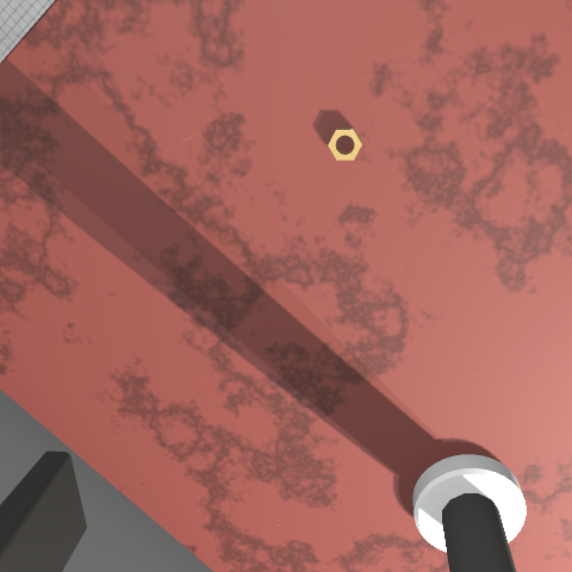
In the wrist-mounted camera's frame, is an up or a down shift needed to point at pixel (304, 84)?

Up.

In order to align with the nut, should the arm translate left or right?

Left.

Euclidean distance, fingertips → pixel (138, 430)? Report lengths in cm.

~41.6 centimetres.

